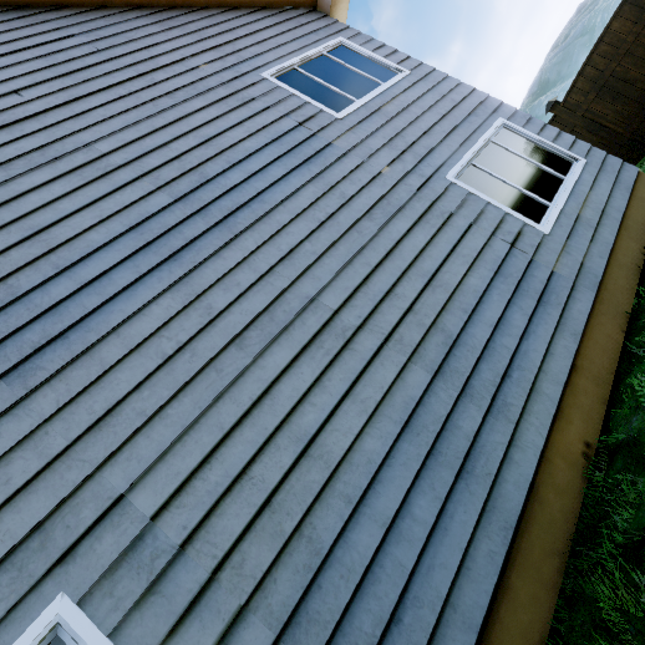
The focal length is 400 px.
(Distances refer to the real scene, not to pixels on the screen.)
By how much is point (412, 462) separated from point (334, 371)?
0.90m

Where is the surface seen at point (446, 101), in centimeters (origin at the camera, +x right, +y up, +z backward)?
(189, 337, -573)

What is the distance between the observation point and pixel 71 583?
7.99ft

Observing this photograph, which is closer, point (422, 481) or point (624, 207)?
point (422, 481)

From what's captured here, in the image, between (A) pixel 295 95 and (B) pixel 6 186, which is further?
(A) pixel 295 95

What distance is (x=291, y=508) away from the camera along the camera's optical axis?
274 centimetres

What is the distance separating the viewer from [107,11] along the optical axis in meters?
5.75

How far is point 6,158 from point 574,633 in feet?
19.7

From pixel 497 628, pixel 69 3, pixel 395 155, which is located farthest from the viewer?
pixel 69 3

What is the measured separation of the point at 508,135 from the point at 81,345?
19.5ft

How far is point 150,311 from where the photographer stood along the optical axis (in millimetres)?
3357

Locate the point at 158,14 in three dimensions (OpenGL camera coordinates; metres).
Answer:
(-2.48, 4.71, -5.93)

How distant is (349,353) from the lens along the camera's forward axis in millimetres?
3372

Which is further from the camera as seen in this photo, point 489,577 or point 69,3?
point 69,3

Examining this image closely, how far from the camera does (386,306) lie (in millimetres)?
3656

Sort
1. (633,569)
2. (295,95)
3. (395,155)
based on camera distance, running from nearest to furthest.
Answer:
(633,569), (395,155), (295,95)

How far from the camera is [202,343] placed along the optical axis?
327 centimetres

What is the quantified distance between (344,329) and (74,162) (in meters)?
3.25

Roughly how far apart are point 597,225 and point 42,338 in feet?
19.2

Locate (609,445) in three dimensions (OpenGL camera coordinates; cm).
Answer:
(233, -99, -316)

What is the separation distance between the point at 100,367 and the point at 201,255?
4.09 feet

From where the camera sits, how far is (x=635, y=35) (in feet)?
21.3

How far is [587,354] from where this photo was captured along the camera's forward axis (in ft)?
12.0
